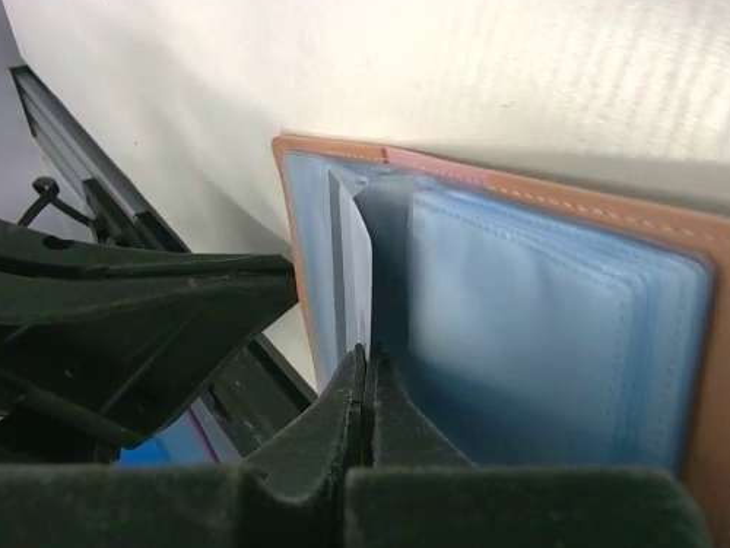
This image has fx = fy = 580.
Prompt: I'm trying to tell which is farther from the camera, the spot at [250, 59] or the spot at [502, 328].
Response: spot at [250, 59]

Prompt: Order the spot at [316, 272] and the spot at [472, 256] by distance to the camera: which is closest?
Response: spot at [472, 256]

Prompt: For my depth test, please say which of the spot at [73, 198] and the spot at [339, 0] is the farther object.
Response: spot at [73, 198]

